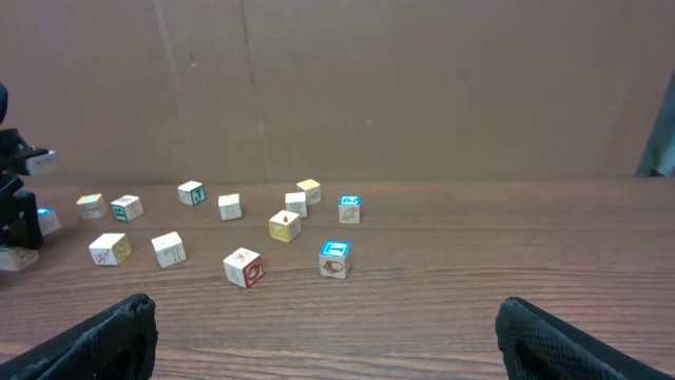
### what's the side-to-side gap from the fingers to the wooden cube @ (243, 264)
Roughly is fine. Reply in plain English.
Best guess: 4 inches left.

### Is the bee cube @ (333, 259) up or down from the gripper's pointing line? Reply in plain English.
In the end effector's frame, the vertical direction toward the bee cube @ (333, 259) is down.

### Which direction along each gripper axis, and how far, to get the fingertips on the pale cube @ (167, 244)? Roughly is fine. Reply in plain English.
Go 8 inches left, 7 inches down and 11 inches forward.

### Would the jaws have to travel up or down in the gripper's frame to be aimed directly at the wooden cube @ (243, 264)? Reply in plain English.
Go down.

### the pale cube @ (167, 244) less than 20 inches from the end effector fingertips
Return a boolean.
true

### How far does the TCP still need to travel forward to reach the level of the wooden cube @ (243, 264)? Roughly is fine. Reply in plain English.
Approximately 9 inches.

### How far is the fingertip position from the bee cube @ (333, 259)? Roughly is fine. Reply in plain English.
About 12 inches from the bee cube @ (333, 259).

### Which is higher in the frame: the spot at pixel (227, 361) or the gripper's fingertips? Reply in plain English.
In the frame, the gripper's fingertips appear higher than the spot at pixel (227, 361).

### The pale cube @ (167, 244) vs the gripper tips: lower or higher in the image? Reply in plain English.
In the image, the pale cube @ (167, 244) appears higher than the gripper tips.

